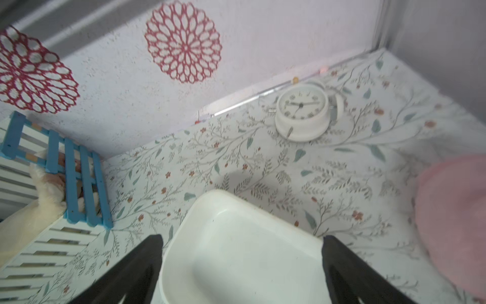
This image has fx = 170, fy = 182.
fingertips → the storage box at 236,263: 0.234 m
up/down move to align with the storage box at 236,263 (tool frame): down: 0.203 m
